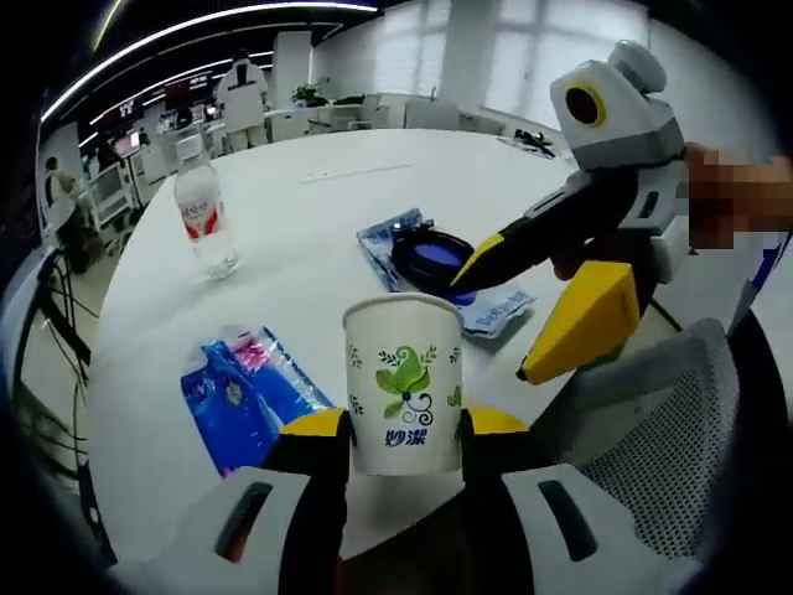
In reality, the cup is 5.1 cm wide.
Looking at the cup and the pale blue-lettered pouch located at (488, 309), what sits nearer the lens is the cup.
